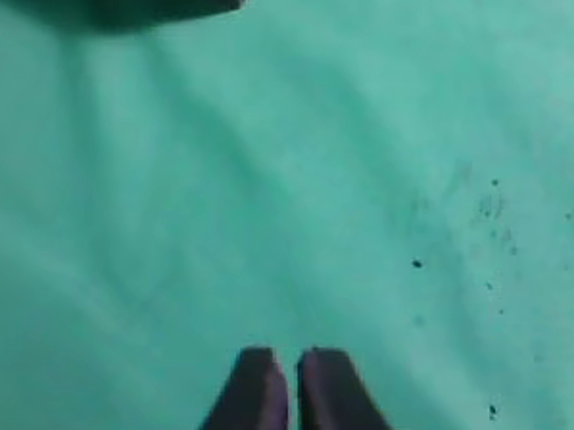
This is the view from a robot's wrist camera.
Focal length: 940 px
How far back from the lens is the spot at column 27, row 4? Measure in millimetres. It's 444 mm away.
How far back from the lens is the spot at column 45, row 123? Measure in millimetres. It's 429 mm away.
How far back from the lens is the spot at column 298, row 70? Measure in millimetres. It's 426 mm away.
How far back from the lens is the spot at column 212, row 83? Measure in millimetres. It's 428 mm away.
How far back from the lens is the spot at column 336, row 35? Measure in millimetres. It's 429 mm away.
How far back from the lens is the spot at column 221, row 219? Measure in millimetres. It's 413 mm away.
